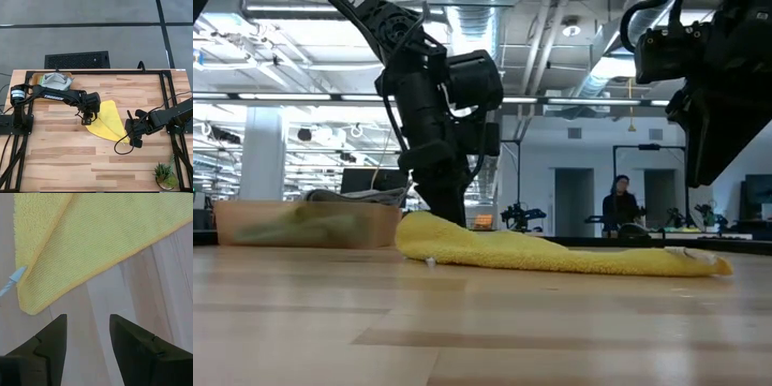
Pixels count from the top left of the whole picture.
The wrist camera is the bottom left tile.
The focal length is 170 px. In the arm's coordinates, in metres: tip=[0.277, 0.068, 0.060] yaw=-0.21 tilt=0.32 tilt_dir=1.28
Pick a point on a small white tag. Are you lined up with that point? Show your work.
Small white tag: at (18, 275)
Going straight down, the gripper lands at: (80, 304)
Error right in the image ≈ -0.065 m
Error up in the image ≈ 0.031 m
Image right, in the arm's axes = (cos(yaw), sin(yaw)) = (cos(-0.21), sin(-0.21)) = (0.978, -0.208)
Image up, in the arm's axes = (-sin(yaw), cos(yaw)) = (0.208, 0.978)
Move = error right × image right + error up × image up = -0.065 × (0.978, -0.208) + 0.031 × (0.208, 0.978) = (-0.057, 0.044) m
Target = tip + move = (0.277, 0.068) + (-0.057, 0.044) = (0.220, 0.112) m
Length of the move = √((-0.057)² + 0.044²) = 0.072 m
Lined up (within 0.02 m)? 0.072 ≥ 0.02, so no
